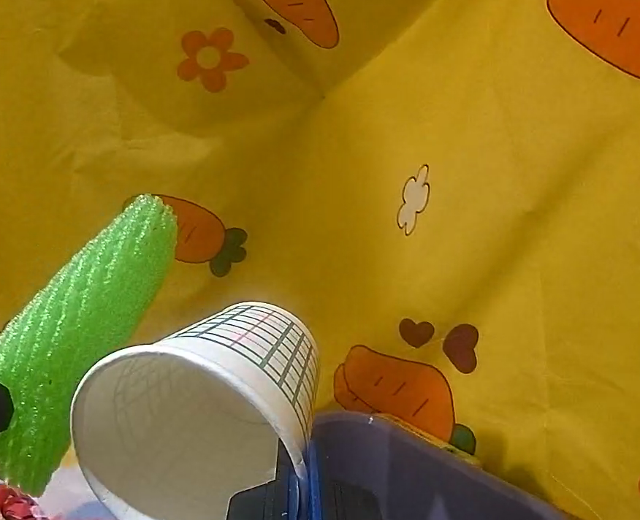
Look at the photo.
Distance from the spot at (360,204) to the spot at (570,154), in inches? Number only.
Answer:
10.2
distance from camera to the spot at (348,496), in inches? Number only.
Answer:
3.5
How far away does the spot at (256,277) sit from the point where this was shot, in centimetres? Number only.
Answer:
60.7
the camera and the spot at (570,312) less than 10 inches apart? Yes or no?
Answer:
No.
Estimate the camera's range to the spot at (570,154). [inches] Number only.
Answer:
12.5
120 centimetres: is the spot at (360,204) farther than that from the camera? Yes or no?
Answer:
No.
